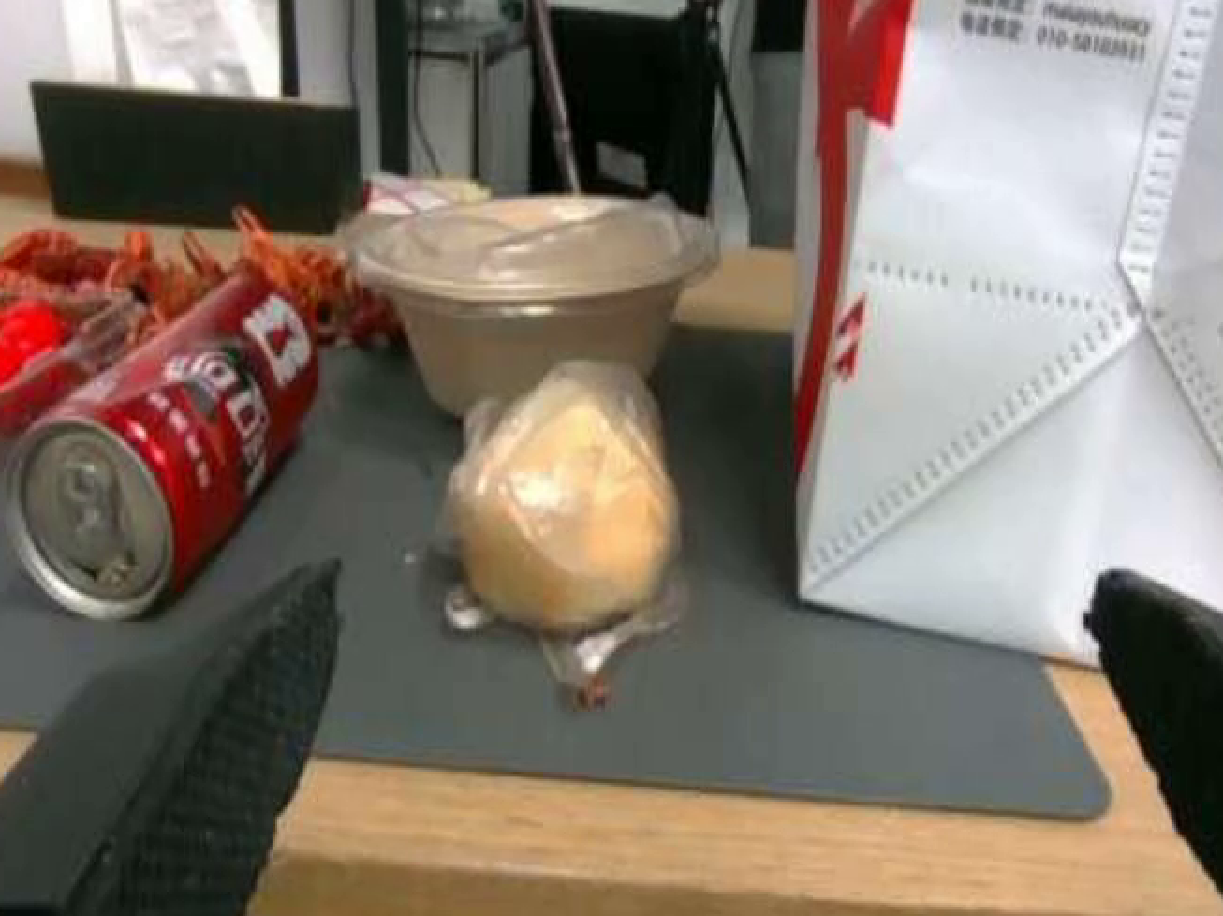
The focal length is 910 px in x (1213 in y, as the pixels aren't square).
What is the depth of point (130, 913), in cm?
7.3
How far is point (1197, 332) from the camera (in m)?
0.280
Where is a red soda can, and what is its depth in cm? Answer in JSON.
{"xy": [143, 469], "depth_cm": 28.3}
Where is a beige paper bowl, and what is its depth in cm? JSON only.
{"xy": [486, 310], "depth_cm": 37.7}
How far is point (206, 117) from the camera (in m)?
0.705
